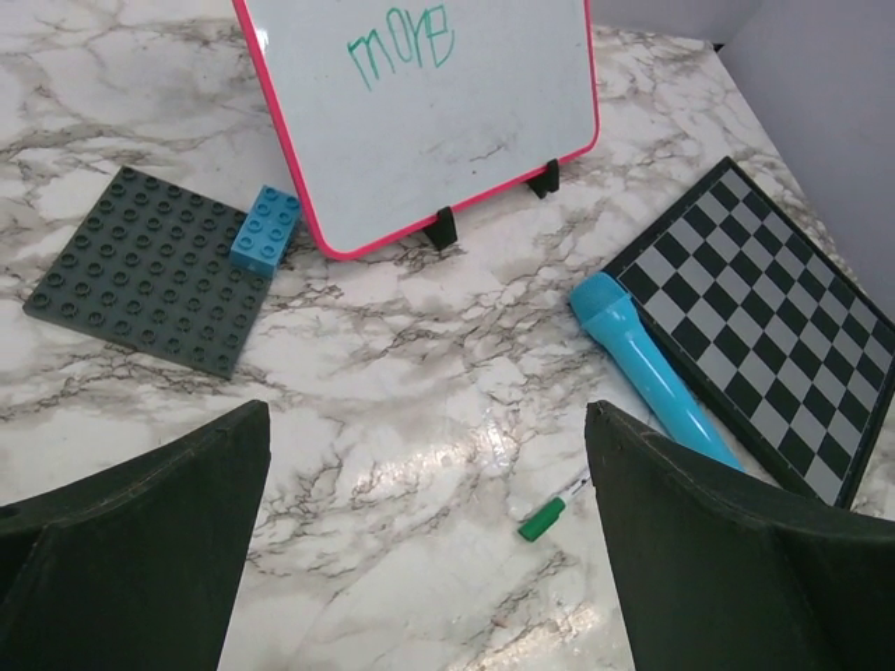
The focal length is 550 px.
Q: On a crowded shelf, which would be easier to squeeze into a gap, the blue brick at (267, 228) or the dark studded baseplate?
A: the blue brick
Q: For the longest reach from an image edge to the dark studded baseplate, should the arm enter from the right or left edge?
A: right
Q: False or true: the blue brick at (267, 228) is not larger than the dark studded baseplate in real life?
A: true
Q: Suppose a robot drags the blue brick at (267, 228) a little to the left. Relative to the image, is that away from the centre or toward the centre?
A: away from the centre
